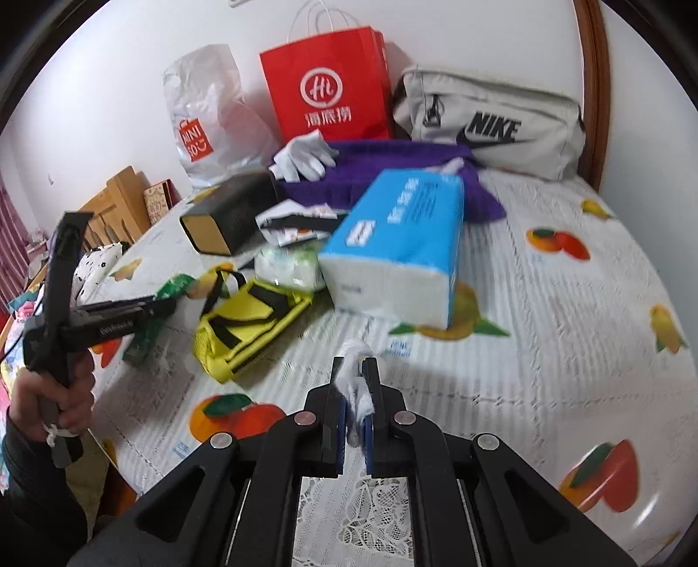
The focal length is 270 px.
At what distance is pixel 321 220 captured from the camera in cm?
25.0

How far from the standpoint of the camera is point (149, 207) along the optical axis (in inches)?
30.45

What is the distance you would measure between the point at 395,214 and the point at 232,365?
15.6 cm

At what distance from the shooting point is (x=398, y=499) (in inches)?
4.34

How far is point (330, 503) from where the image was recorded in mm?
113

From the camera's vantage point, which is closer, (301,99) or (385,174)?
(385,174)

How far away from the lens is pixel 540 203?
292 mm

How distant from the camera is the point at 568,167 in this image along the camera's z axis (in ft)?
1.156

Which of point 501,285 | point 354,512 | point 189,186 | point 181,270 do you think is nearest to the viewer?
point 354,512

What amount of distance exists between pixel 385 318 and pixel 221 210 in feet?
0.719

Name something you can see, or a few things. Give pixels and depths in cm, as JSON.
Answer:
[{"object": "grey Nike bag", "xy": [493, 127], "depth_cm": 33.3}, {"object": "white glove", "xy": [306, 157], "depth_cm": 39.9}, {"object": "blue tissue pack", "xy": [402, 244], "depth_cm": 16.6}]

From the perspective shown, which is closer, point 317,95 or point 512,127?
point 512,127

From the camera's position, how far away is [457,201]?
0.663 feet

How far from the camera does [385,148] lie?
0.437m

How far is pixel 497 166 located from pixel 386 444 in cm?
47.6

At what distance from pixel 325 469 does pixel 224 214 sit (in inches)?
11.38

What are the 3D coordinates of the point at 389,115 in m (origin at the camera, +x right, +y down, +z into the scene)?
(0.067, -0.352, 0.433)

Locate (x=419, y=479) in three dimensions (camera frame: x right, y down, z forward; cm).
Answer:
(1.5, 4.1, 4.9)
